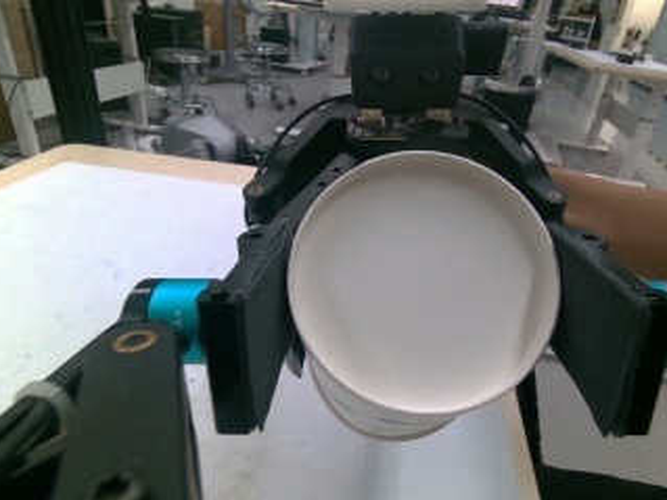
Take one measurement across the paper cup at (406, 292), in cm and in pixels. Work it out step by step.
True size ≈ 5.0 cm
Endpoints: (306, 343), (543, 224)
Size in the image = √((543 − 306)² + (343 − 224)²) = 265 px
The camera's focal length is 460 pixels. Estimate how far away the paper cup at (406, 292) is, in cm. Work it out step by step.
Distance from the camera = focal length × true size / size in the image = 460 × 5.0 / 265 = 8.7 cm
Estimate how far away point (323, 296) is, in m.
0.08
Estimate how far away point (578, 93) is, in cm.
419.9
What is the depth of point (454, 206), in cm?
8.9
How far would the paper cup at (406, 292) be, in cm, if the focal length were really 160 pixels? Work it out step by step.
Distance from the camera = focal length × true size / size in the image = 160 × 5.0 / 265 = 3.0 cm
